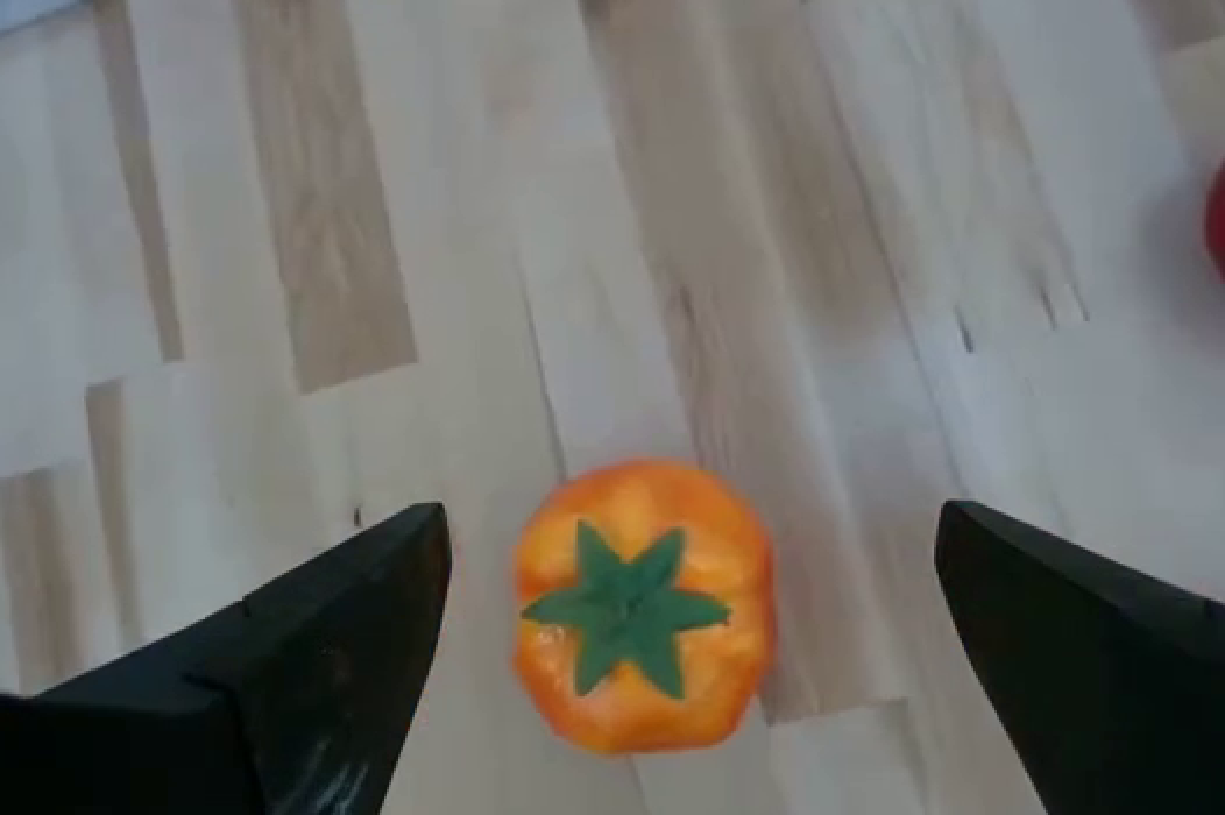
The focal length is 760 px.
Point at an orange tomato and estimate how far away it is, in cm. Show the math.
Position in the image: (639, 604)
Endpoints: (645, 464), (645, 750)
Span in the image = 750 - 464 = 286 px
True span ≈ 7.2 cm
Distance = focal length · true span / span in the image = 760 · 7.2 / 286 = 19.1 cm
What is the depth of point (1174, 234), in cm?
23.5
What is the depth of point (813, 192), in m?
0.254
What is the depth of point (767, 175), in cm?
25.7
